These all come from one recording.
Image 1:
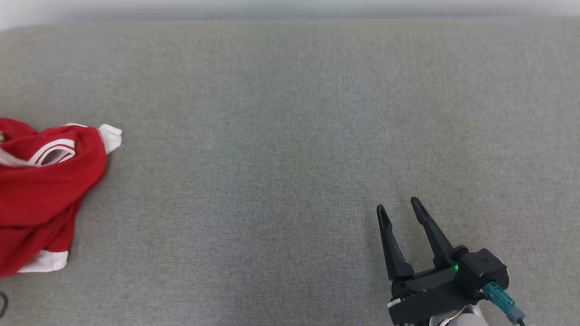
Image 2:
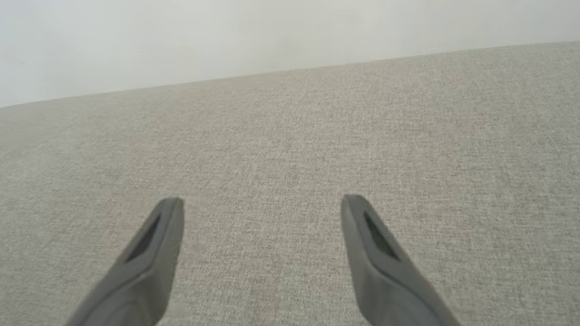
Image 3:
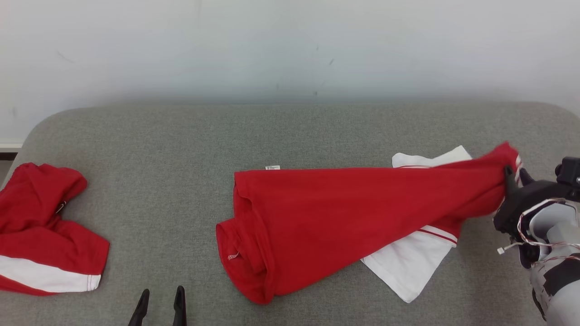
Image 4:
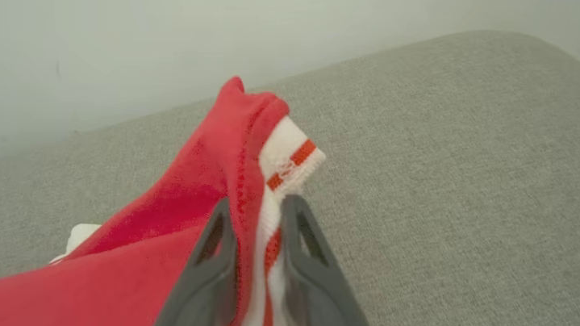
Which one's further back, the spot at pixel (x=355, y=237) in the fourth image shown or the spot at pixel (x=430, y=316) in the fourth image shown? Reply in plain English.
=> The spot at pixel (x=355, y=237) in the fourth image shown is the more distant one.
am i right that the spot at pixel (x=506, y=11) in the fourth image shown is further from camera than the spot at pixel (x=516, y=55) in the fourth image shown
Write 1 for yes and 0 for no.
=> 1
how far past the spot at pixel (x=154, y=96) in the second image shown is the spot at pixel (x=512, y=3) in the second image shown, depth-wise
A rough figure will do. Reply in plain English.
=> 7 centimetres behind.
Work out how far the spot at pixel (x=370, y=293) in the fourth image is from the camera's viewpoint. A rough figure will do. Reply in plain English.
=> I'd say 19 centimetres.
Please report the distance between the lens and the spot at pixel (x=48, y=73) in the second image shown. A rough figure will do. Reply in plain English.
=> It's about 68 centimetres away.
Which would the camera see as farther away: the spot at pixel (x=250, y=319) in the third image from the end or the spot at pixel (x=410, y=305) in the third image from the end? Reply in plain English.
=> The spot at pixel (x=250, y=319) in the third image from the end is deeper.
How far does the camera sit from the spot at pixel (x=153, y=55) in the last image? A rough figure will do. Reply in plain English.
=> I'd say 47 centimetres.
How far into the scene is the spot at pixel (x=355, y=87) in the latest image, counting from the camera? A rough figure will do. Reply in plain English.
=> Its depth is about 32 centimetres.
